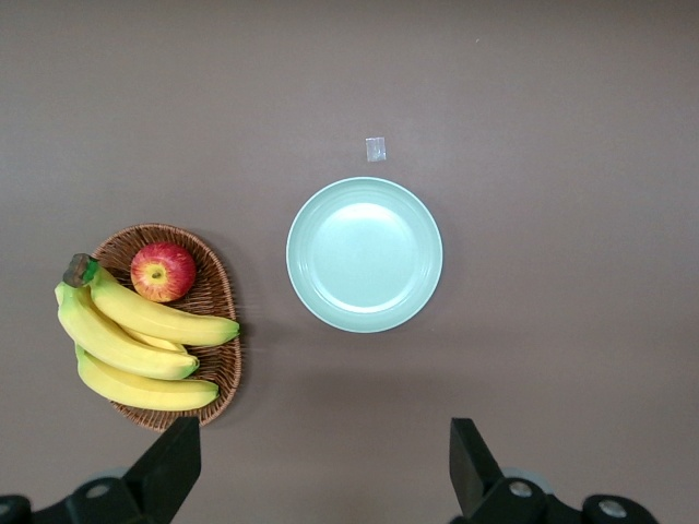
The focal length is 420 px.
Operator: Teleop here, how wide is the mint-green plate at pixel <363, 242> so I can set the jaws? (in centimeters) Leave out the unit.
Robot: 19.7
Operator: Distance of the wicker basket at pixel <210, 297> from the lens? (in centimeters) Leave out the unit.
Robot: 57.1
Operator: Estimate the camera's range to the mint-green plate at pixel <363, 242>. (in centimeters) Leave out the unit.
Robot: 55.5
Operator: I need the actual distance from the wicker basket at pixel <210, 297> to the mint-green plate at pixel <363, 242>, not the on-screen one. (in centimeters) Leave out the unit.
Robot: 21.9
